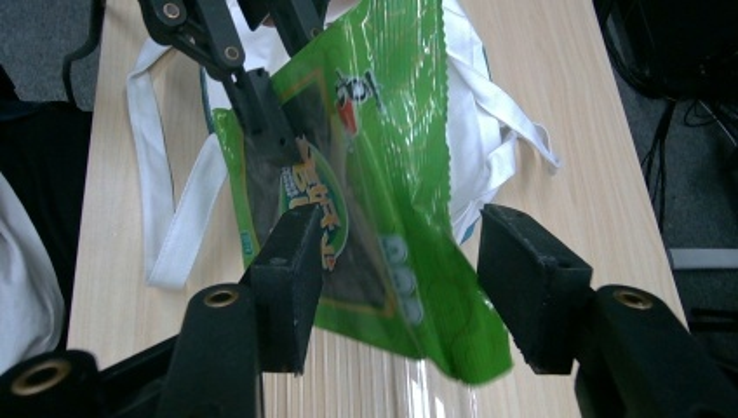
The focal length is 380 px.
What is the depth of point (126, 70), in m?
0.342
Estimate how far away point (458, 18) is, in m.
0.306
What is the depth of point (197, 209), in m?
0.263
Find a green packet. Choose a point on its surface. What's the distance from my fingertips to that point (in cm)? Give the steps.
Where the fingertips would meet: at (398, 230), depth ≈ 11.2 cm
Green packet: at (402, 300), depth ≈ 11.3 cm
Forward = object depth - fingertip depth = 11.3 - 11.2 = 0.1 cm
Right of the fingertips ≈ 0.2 cm
Down from the fingertips ≈ 2.1 cm
Straight-line distance = √(forward² + right² + down²) = √(0.1² + 0.2² + 2.1²) = 2.1 cm
